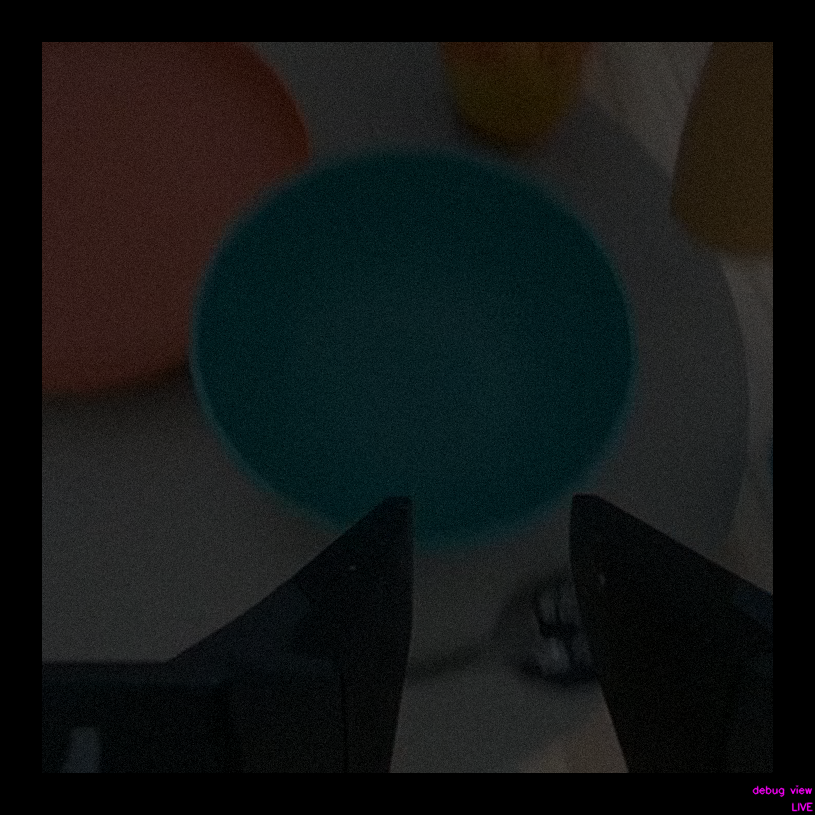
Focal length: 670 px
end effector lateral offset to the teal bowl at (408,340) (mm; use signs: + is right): -24
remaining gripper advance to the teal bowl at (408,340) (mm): 177
